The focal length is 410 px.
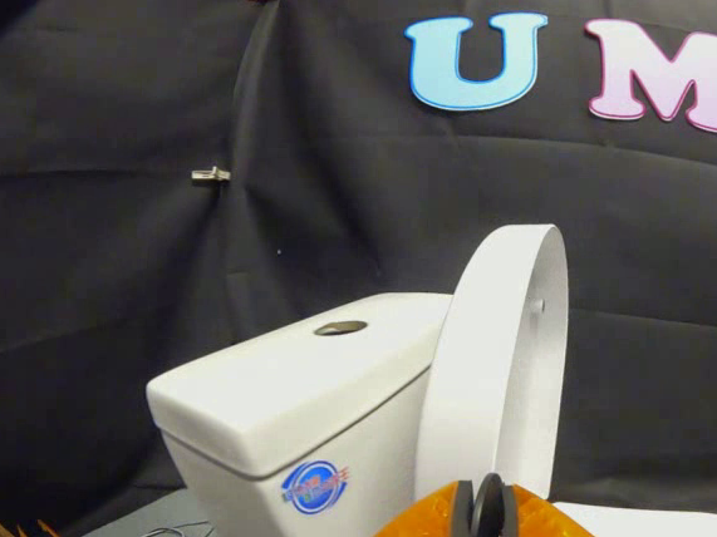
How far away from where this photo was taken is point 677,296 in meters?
0.646

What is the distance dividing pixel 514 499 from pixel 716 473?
1.068 meters

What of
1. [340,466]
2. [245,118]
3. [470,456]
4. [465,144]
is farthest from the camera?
[245,118]

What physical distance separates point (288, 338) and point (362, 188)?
62.9 cm

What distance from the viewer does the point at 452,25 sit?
0.821 meters

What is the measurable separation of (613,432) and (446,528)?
3.004 ft

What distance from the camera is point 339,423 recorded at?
24.9 centimetres

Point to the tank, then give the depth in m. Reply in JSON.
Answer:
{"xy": [303, 390], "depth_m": 0.242}

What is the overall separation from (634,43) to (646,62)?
0.066 metres

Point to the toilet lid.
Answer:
(497,359)

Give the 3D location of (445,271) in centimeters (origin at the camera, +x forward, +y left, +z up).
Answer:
(87.3, -18.5, -0.7)

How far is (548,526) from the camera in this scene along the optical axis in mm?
90

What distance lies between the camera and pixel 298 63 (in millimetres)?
1001

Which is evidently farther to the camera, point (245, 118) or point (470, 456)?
point (245, 118)

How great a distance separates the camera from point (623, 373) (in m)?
0.721

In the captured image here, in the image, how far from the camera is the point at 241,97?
3.448ft

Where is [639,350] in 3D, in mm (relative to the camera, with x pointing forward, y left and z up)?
(698, -581, -189)

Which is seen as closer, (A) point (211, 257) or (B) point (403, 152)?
(B) point (403, 152)

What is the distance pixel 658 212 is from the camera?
0.652 m
